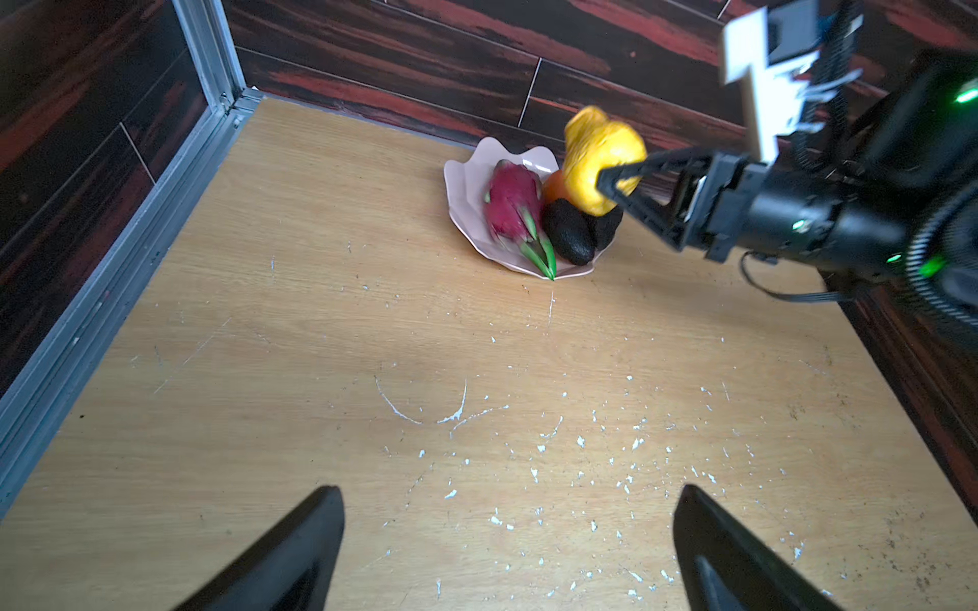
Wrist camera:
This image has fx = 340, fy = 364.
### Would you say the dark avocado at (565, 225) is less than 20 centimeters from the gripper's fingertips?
no

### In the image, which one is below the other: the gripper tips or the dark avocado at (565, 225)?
the gripper tips

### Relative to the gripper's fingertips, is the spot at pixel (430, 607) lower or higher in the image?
lower

